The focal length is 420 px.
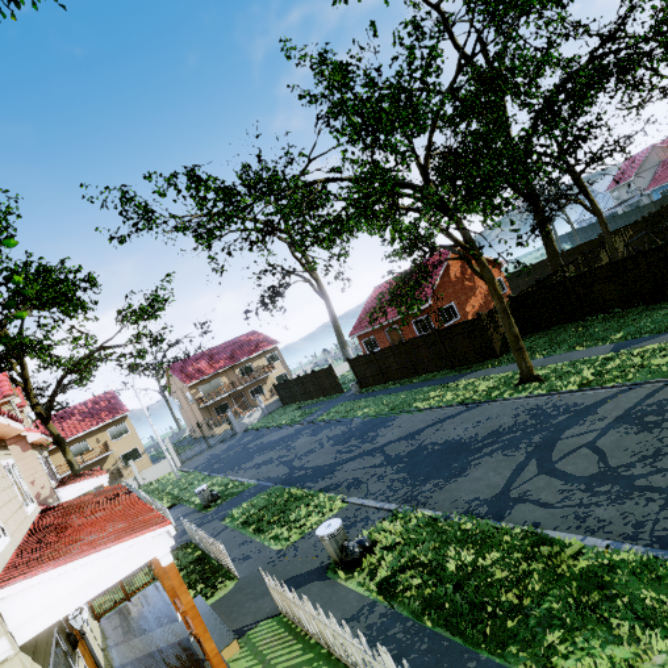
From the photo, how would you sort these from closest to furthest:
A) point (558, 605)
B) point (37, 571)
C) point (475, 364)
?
point (37, 571) → point (558, 605) → point (475, 364)

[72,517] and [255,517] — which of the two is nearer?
[72,517]

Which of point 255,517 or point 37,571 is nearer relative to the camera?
point 37,571

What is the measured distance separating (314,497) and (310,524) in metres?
1.67

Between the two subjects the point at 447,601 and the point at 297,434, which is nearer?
the point at 447,601

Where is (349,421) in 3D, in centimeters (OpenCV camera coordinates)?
(84, 515, 2412)

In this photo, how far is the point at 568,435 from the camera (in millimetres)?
11115

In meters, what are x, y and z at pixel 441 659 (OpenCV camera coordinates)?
(1.56, 4.79, 5.95)

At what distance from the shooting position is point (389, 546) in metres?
9.53

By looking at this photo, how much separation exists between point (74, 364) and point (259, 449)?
1459 centimetres

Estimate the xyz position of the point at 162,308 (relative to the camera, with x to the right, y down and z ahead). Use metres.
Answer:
(-11.43, -1.60, 27.69)

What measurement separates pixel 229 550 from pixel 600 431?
447 inches

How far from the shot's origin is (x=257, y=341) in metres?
56.5

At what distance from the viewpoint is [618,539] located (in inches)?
275

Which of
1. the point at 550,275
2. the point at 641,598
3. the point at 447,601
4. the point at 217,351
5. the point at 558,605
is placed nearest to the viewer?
the point at 641,598

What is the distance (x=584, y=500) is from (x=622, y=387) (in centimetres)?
587

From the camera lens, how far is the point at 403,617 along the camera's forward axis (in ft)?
23.2

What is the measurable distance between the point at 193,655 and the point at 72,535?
3.57 m

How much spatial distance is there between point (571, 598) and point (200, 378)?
4759 centimetres

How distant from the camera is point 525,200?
110 feet

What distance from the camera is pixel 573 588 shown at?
6253mm

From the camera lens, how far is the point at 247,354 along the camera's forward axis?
5347cm

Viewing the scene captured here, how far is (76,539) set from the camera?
6124 mm
